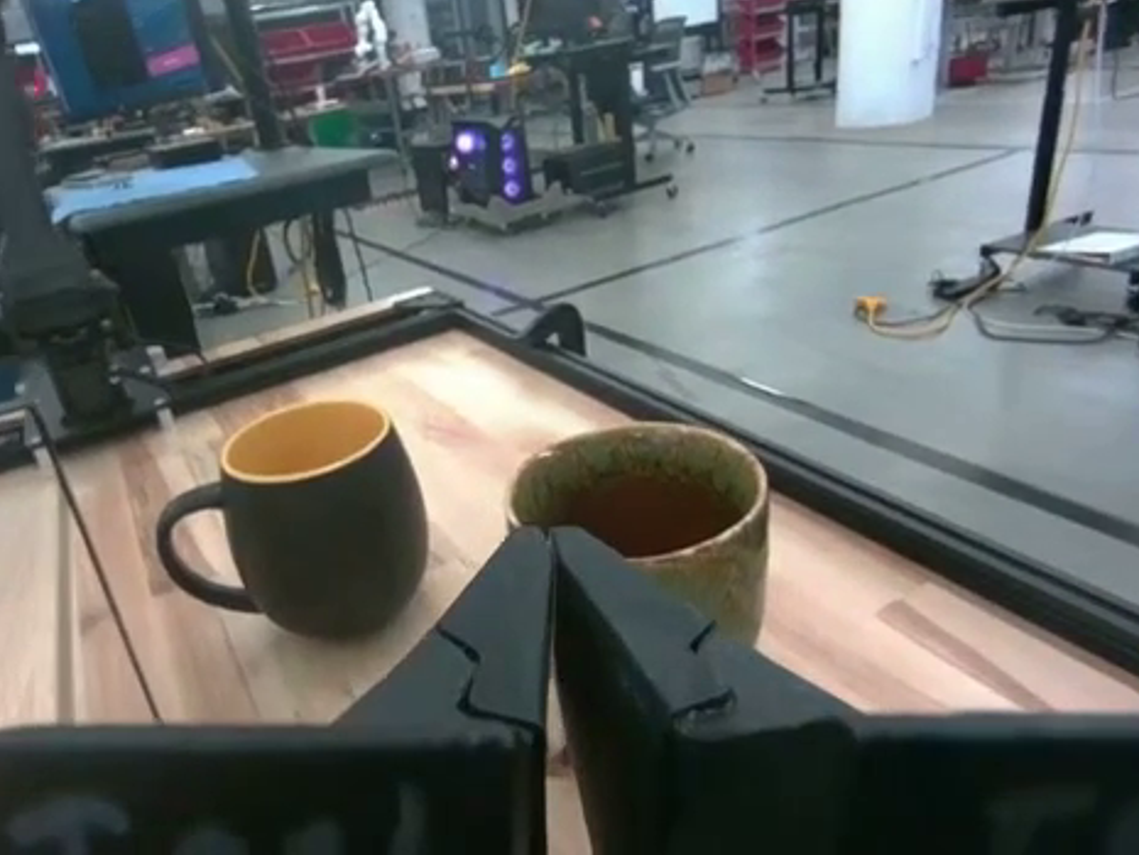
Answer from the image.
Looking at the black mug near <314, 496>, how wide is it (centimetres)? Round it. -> That'd be about 14cm.
